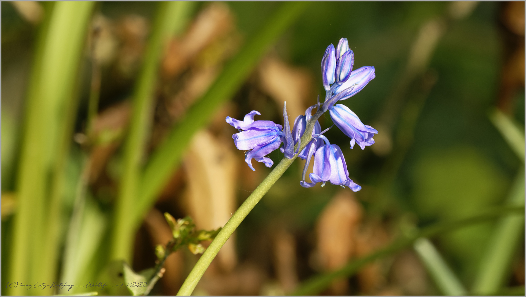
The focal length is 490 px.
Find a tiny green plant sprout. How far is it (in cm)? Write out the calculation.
Location: (163, 251)
Edges: (128, 290), (220, 228)
Size in the image = sqrt((220 - 128)^2 + (290 - 228)^2) = 111 px
Physical size: about 3.6 cm
Distance from the camera = focal length * physical size / size in the image = 490 * 3.6 / 111 = 15.9 cm
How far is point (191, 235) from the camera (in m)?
0.162
